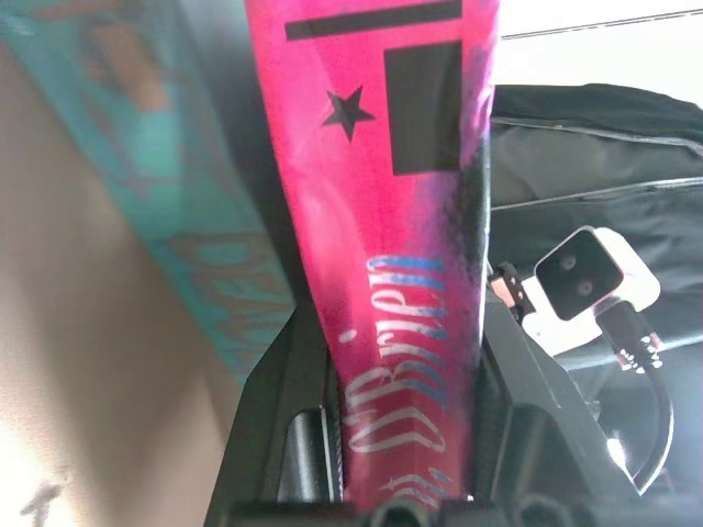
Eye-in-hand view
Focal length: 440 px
Given the point at [197, 291] and the point at [43, 192], return the one closer to the camera.
The point at [43, 192].
Given the point at [186, 111] and the point at [517, 200], return the one closer to the camera.
The point at [186, 111].
Given the point at [433, 251] and the point at [207, 404], return the one closer to the camera.
The point at [433, 251].
What's the distance from my viewpoint to the point at [97, 408]?
8.0 centimeters.
The point at [197, 291] and the point at [97, 408]: distance?
3.7 centimeters.
How far would I have to move to get from the point at [517, 200] to the point at [433, 251] in a straight line?
53.5 centimeters.
